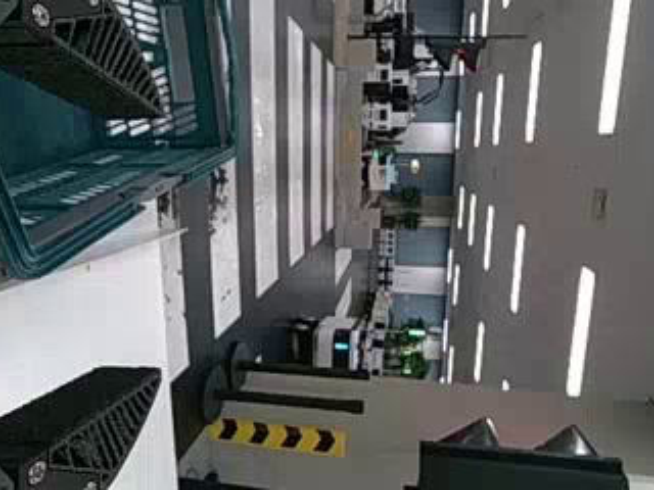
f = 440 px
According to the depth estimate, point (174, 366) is 2.1m from the camera.
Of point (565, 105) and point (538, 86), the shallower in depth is point (565, 105).
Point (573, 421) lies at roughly 2.6m from the camera.
